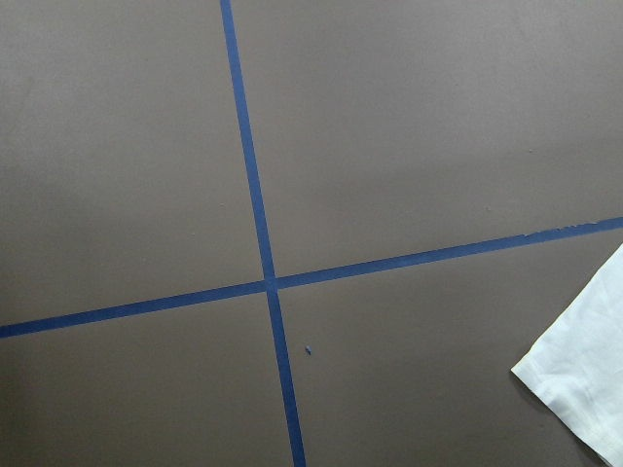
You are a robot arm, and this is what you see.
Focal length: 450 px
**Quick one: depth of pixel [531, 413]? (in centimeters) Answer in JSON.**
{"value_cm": 38.4}

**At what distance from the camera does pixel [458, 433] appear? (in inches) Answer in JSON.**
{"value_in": 15.0}

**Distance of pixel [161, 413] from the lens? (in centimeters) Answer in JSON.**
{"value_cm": 37.7}

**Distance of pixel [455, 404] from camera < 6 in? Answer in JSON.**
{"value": false}

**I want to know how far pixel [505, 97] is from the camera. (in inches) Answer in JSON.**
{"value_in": 16.9}

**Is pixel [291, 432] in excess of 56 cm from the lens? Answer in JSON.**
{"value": false}

